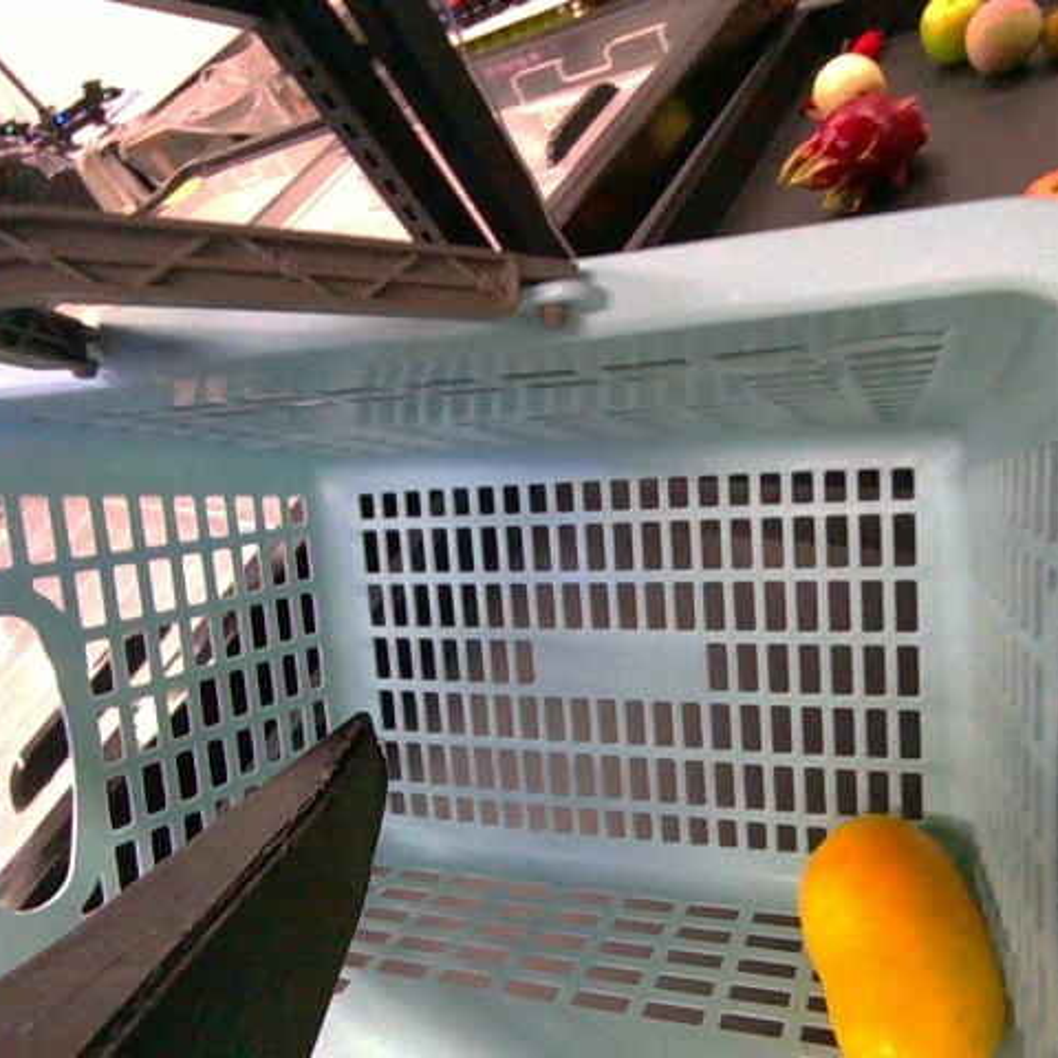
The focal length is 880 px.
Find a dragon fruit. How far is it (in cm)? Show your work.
Position in the image: (860, 144)
Endpoints: (826, 195), (903, 98)
Apparent size = sqrt((903 - 826)^2 + (195 - 98)^2) = 124 px
True size ≈ 13.3 cm
Depth = focal length * true size / apparent size = 880 * 13.3 / 124 = 94.4 cm
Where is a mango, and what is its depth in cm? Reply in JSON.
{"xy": [898, 937], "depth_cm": 29.5}
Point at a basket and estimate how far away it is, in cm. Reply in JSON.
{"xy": [609, 664], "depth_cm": 42.0}
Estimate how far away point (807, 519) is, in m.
0.38
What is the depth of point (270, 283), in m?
0.17
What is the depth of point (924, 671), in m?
0.37
